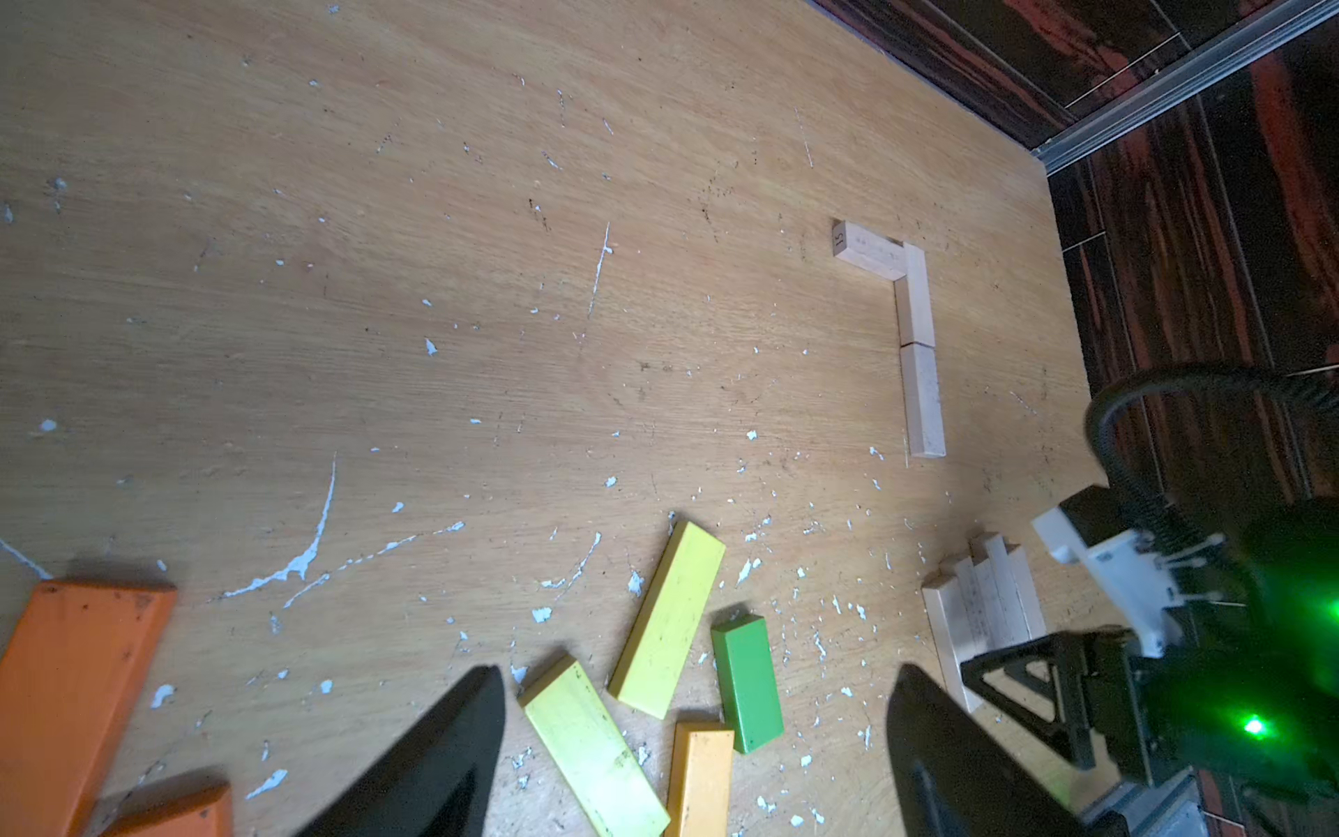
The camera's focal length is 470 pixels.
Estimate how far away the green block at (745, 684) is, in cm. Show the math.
Physical size ≈ 3.3 cm
Opposite edges: (720, 689), (775, 679)
Apparent size = √((775 − 720)² + (689 − 679)²) = 56 px
Depth = focal length × physical size / apparent size = 470 × 3.3 / 56 = 27.7 cm
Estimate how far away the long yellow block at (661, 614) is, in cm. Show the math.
Physical size ≈ 3.2 cm
Opposite edges: (642, 607), (696, 629)
Apparent size = √((696 − 642)² + (629 − 607)²) = 58 px
Depth = focal length × physical size / apparent size = 470 × 3.2 / 58 = 25.9 cm
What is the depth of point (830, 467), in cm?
34.5
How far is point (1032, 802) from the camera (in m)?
0.063
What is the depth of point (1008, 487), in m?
0.466
